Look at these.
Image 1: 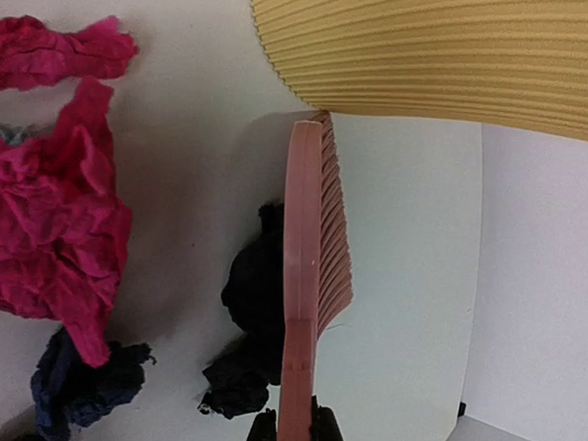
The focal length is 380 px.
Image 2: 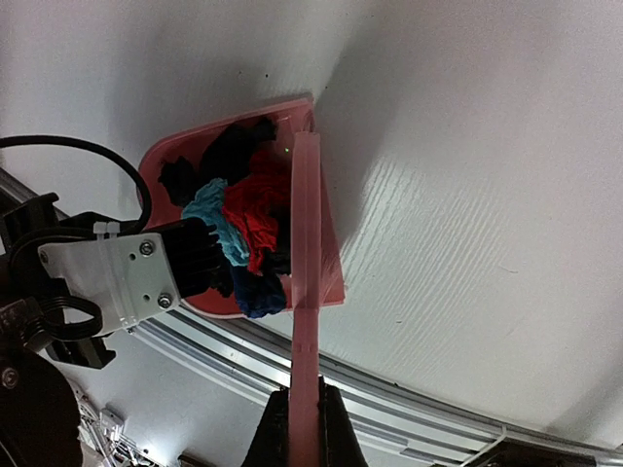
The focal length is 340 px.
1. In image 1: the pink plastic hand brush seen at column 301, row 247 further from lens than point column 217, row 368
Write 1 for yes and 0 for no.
0
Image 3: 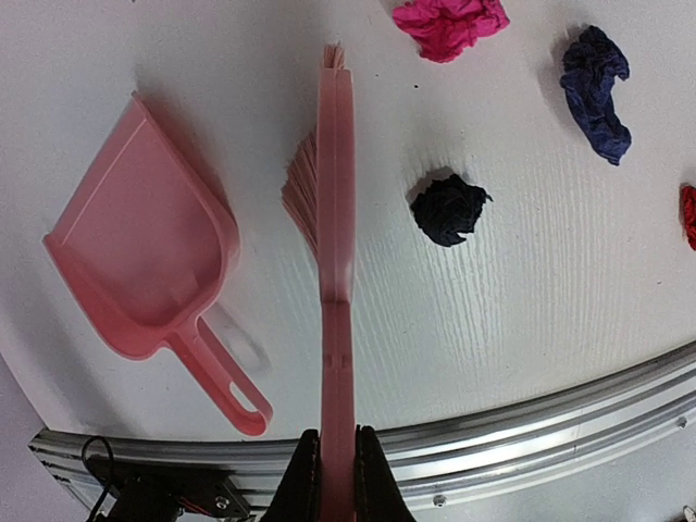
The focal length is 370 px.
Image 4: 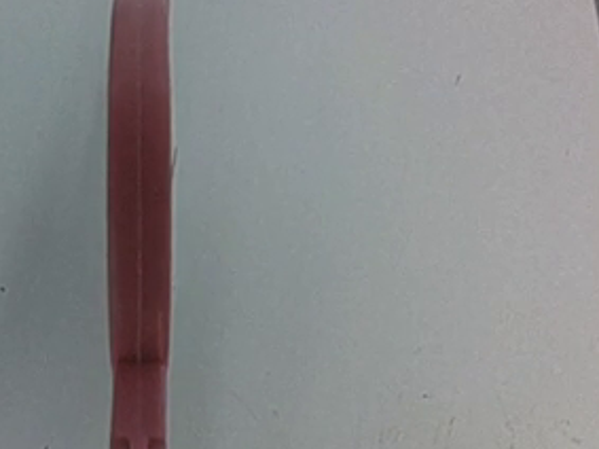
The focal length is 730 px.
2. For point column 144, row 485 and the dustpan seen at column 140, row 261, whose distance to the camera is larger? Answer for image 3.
Point column 144, row 485.
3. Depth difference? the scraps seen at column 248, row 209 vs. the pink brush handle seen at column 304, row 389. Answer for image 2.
10.6 centimetres.
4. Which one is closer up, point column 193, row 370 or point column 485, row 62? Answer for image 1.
Point column 485, row 62.
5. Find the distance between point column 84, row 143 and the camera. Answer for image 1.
8.7 centimetres.
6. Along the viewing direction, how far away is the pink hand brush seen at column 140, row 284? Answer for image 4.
10.8 centimetres.
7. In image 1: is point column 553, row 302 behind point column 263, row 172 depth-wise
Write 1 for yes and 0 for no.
1
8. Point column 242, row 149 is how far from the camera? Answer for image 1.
16.4 centimetres.
